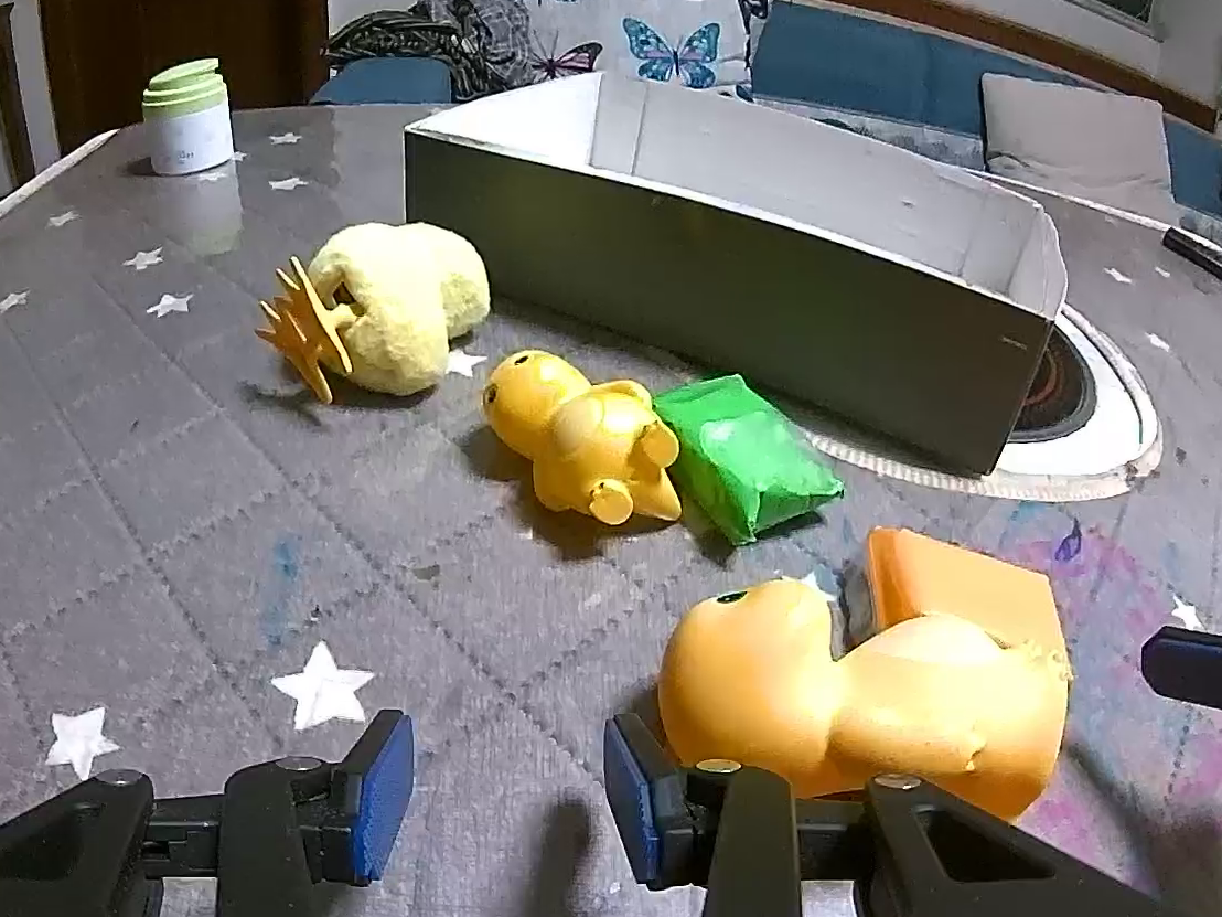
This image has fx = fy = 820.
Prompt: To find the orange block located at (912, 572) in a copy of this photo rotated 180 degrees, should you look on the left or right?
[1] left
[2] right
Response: [1] left

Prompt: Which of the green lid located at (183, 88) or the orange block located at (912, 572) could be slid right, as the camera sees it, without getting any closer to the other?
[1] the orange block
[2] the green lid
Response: [1] the orange block

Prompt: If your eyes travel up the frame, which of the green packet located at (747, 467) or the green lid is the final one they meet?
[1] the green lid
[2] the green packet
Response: [1] the green lid

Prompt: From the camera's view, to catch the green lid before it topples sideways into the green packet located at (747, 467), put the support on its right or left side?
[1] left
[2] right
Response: [2] right

